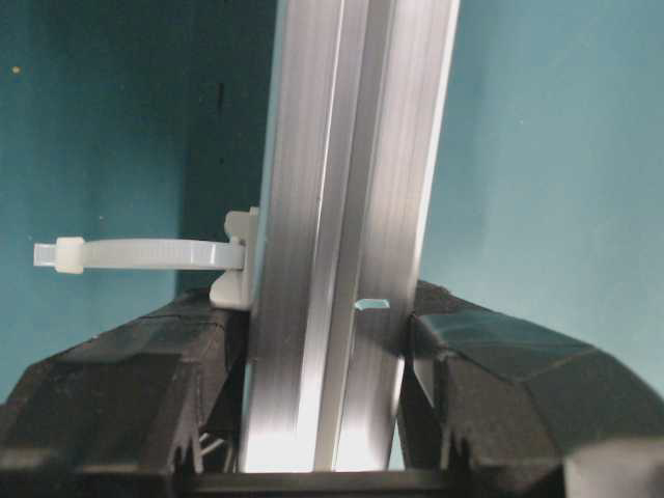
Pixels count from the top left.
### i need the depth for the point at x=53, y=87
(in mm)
approx. 168 mm

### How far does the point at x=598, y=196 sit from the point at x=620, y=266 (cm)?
approx. 2.2 cm

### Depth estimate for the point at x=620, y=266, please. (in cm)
approx. 18.8 cm

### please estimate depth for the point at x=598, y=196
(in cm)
approx. 18.4 cm

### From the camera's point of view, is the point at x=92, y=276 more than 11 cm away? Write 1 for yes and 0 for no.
1

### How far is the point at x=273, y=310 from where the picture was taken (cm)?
approx. 11.7 cm

